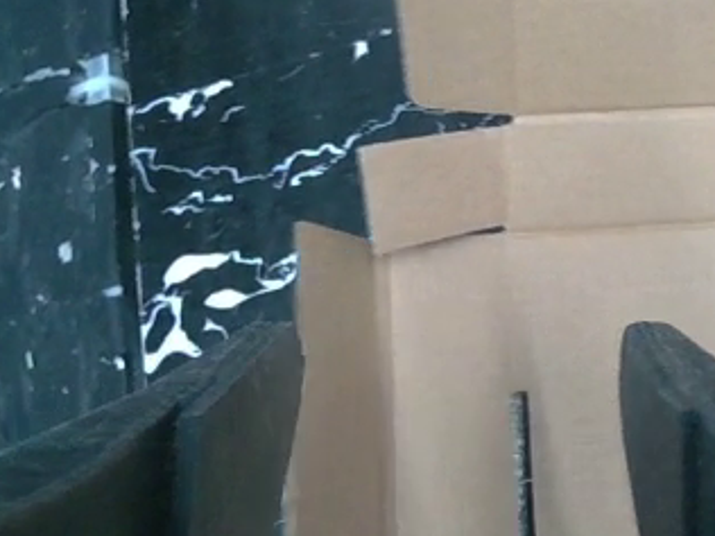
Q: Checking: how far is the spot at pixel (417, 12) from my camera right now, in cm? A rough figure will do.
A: 20
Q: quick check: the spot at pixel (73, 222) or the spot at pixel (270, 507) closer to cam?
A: spot at pixel (270, 507)
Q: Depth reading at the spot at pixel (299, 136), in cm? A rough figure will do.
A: 32
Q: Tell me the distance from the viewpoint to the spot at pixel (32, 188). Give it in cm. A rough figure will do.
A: 37
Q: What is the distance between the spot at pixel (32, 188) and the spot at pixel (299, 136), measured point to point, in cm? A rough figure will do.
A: 12
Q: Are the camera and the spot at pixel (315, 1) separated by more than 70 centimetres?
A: No.
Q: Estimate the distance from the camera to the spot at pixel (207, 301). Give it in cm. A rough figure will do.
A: 32
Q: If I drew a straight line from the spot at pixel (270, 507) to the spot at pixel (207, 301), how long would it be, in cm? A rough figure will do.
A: 20
